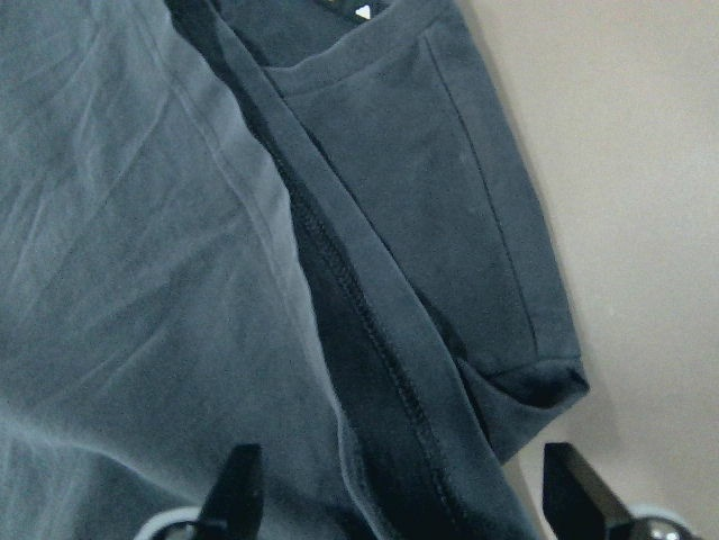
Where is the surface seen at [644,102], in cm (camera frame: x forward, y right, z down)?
(16.7, 9.1, -5.3)

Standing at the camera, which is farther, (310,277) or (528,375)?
(310,277)

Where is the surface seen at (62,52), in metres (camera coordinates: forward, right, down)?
(0.228, -0.132, -0.095)

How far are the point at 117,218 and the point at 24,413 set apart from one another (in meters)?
0.078

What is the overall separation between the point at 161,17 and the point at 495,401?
195 millimetres

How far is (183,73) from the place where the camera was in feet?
0.677

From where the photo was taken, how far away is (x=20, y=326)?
0.201 m

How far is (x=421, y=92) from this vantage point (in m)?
0.185

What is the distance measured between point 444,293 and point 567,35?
0.098m

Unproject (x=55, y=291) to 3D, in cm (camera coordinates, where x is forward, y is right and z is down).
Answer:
(20.2, -11.9, 0.9)

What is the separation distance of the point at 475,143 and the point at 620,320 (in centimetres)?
7.3

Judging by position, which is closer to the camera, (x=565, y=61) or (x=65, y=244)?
(x=565, y=61)

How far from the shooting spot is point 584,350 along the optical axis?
16.1 cm

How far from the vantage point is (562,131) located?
0.568 feet

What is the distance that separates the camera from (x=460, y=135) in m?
0.180

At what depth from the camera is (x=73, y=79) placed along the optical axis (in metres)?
0.223

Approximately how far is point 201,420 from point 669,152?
17.6 cm

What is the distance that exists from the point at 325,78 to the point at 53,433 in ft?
0.530

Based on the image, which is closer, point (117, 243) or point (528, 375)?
point (528, 375)

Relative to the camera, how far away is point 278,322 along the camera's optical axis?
184 mm

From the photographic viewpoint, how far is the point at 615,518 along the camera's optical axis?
102mm
